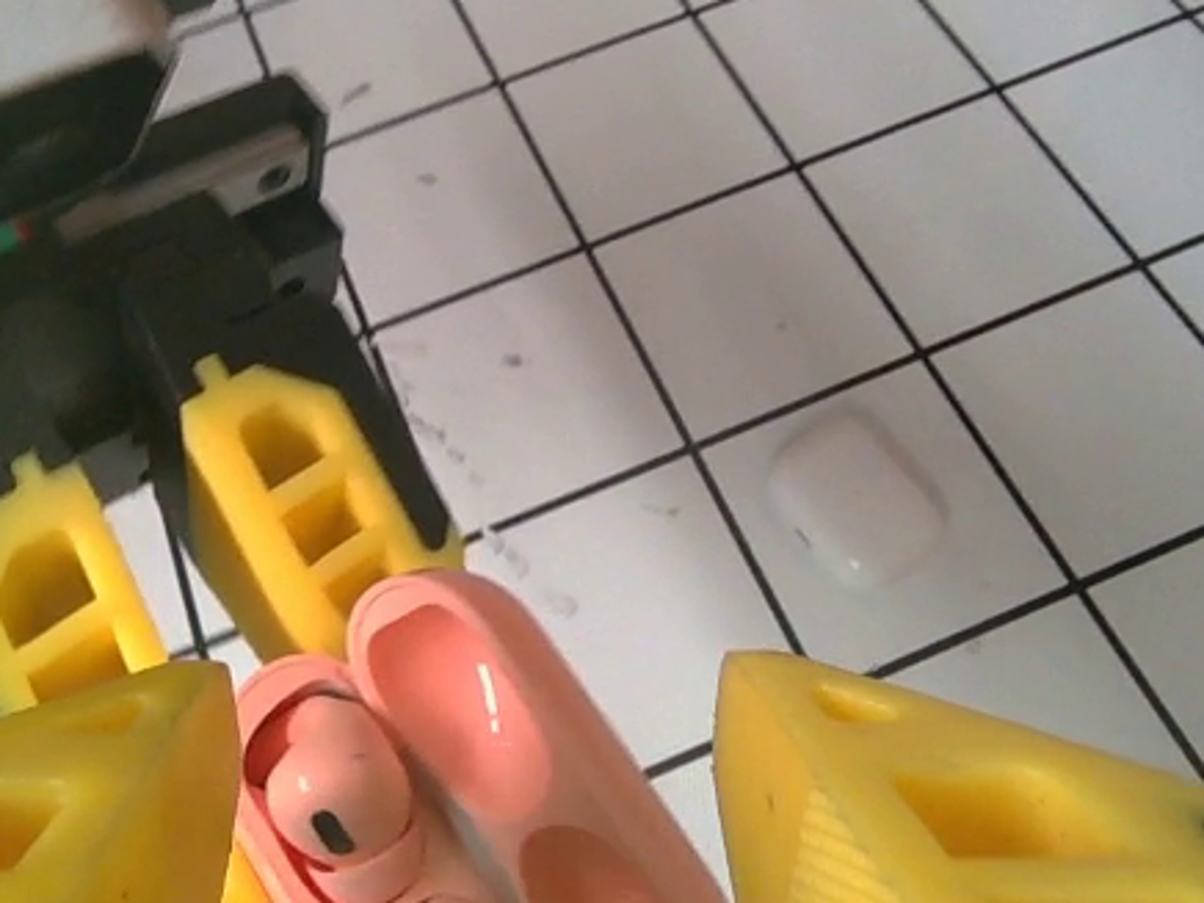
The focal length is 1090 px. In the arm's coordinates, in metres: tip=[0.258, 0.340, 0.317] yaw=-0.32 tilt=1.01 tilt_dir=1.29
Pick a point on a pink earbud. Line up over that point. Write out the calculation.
Pink earbud: at (338, 796)
Going straight down, the gripper lands at: (493, 765)
Error right in the picture ≈ -0.017 m
Error up in the picture ≈ -0.003 m
Picture right, in the arm's axes = (cos(yaw), sin(yaw)) = (cos(-0.32), sin(-0.32)) = (0.949, -0.315)
Picture up, in the arm's axes = (-sin(yaw), cos(yaw)) = (0.315, 0.949)
Move = error right × picture right + error up × picture up = -0.017 × (0.949, -0.315) + (-0.003) × (0.315, 0.949) = (-0.017, 0.003) m
Target = tip + move = (0.258, 0.340) + (-0.017, 0.003) = (0.241, 0.343) m
Length of the move = √((-0.017)² + 0.003²) = 0.017 m
Lined up before the move (within 0.02 m)? 0.017 < 0.02, so yes
